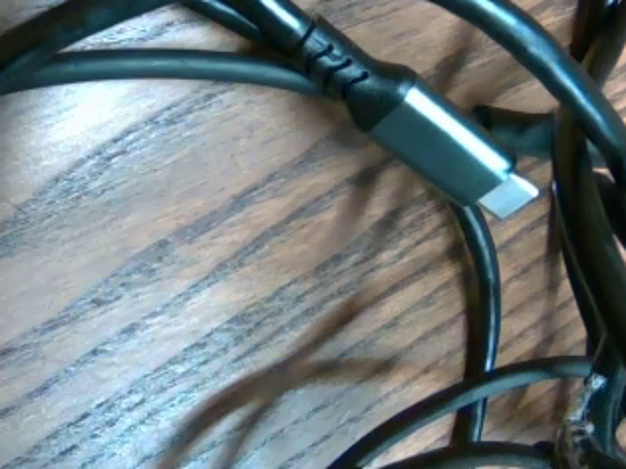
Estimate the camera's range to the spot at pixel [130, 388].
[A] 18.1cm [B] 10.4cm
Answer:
B
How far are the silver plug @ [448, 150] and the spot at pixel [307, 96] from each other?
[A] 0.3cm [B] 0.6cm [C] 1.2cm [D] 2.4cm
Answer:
D
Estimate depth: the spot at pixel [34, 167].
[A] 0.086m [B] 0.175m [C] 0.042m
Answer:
A
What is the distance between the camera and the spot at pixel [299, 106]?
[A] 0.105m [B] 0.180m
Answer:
A
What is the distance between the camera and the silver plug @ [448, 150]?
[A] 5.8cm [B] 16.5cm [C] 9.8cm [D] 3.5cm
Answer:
C
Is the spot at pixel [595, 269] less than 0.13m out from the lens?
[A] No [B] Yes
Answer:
B
